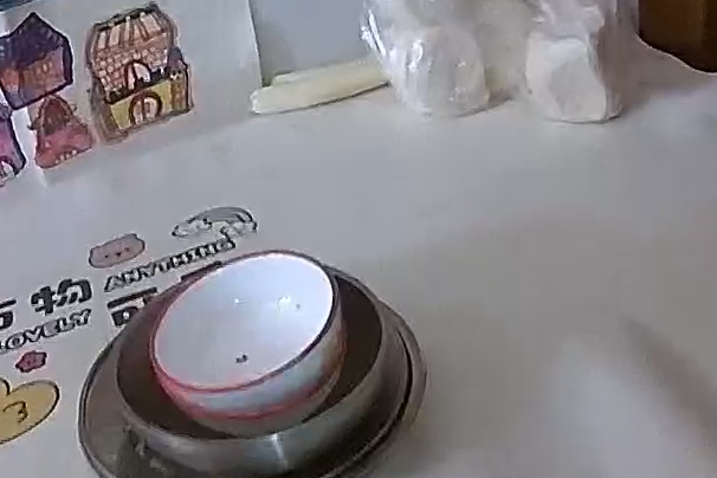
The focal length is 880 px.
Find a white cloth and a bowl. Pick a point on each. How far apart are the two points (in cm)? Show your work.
White cloth: pixel (658, 307), depth ≈ 46.1 cm
Bowl: pixel (251, 343), depth ≈ 38.7 cm
Difference in the image plane ≈ 21.4 cm
Depth difference = 46.1 − 38.7 = 7.4 cm
Total distance = √(difference in the image plane² + depth difference²) = √(21.4² + 7.4²) = 22.6 cm
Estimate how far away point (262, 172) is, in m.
0.650
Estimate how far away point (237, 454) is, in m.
0.360
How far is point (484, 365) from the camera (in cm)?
44.5
